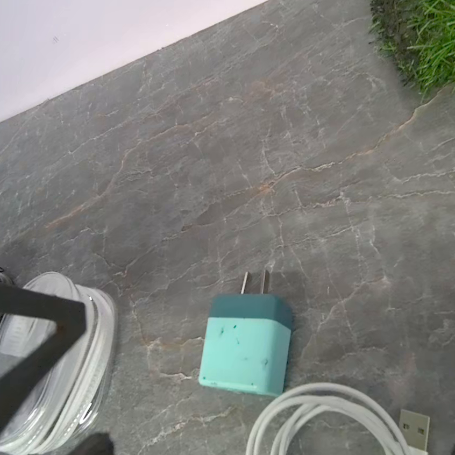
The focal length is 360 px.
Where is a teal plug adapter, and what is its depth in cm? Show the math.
Pixel: (245, 348)
Endpoints: (206, 331), (290, 343)
Apparent span = sqrt((290 - 206)^2 + (343 - 331)^2) = 85 px
True span: about 4.5 cm
Depth = focal length * true span / apparent span = 360 * 4.5 / 85 = 19.1 cm
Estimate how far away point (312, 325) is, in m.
0.198
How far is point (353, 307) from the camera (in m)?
0.193
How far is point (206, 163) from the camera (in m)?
0.289
